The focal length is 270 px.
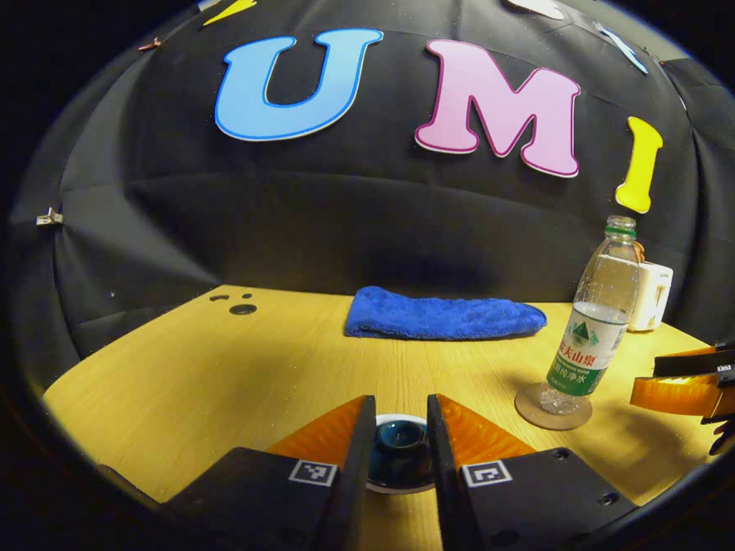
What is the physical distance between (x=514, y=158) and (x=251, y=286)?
0.660 m

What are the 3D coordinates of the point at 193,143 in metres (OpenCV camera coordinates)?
(-0.381, -0.310, 0.399)

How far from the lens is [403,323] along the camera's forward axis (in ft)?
1.390

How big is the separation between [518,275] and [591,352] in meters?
0.387

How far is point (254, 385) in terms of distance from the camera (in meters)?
0.262

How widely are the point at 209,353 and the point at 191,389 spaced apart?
94mm

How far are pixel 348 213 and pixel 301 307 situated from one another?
233mm

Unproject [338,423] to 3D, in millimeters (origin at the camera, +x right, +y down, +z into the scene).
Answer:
(-16, 81, 108)

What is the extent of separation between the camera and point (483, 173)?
0.425m

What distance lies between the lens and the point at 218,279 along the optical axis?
0.590 meters

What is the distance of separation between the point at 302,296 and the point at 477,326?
38.2 cm

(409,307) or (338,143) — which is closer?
(338,143)

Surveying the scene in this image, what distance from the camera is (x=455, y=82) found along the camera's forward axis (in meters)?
0.345

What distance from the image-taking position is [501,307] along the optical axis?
444 millimetres

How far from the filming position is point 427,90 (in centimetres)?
36.4

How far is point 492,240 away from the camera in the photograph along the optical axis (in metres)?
0.480

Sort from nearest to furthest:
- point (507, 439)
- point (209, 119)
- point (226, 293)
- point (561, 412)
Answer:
point (507, 439)
point (561, 412)
point (209, 119)
point (226, 293)

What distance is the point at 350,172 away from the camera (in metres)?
0.447

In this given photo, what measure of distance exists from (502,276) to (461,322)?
0.176 meters

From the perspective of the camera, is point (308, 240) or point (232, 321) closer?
point (232, 321)

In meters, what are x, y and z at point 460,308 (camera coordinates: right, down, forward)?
(0.185, 0.075, 0.498)

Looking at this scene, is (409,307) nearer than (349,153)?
No

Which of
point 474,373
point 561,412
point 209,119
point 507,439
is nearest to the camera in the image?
point 507,439
